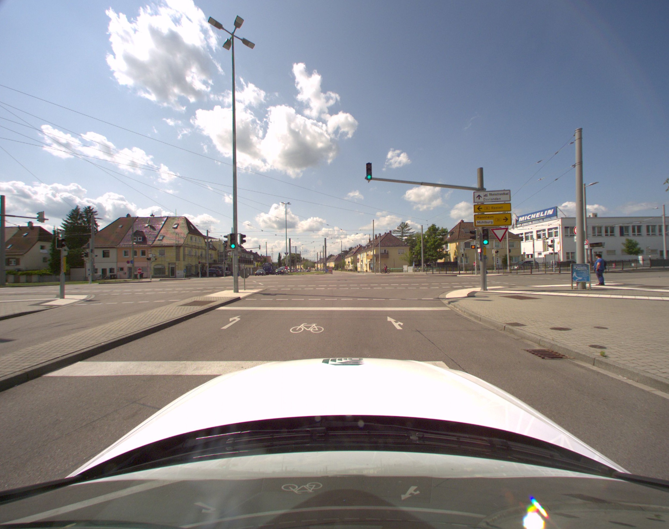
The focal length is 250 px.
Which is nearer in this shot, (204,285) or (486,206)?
(486,206)

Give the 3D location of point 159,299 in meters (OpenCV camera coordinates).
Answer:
(-8.49, 1.71, 11.83)

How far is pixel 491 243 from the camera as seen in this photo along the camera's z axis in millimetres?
48707

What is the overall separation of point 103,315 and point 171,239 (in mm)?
48671

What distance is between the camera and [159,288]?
707 inches

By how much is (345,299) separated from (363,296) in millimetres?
1267

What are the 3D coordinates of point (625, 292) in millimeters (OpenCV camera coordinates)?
(11972, 1208, 10472)

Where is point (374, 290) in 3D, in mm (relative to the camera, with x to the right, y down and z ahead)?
(2005, 1513, 14184)

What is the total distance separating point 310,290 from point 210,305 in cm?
622

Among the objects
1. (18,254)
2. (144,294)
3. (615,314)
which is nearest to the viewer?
(615,314)

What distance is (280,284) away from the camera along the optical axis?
61.7 ft

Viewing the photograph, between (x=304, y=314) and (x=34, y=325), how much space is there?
7548 mm

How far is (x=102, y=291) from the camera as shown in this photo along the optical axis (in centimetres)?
1683

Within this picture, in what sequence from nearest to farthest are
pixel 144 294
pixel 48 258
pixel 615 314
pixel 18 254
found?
pixel 615 314
pixel 144 294
pixel 18 254
pixel 48 258

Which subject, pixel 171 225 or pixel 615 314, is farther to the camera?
pixel 171 225

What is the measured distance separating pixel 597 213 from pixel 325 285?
237 ft

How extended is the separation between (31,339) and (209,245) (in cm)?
5987

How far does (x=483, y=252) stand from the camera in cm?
4853

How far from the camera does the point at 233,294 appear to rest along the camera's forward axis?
12511mm

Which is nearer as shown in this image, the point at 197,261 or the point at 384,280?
the point at 384,280

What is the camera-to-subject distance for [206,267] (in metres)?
48.0

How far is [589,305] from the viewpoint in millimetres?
7606

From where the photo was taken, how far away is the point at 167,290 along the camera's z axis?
54.6 ft
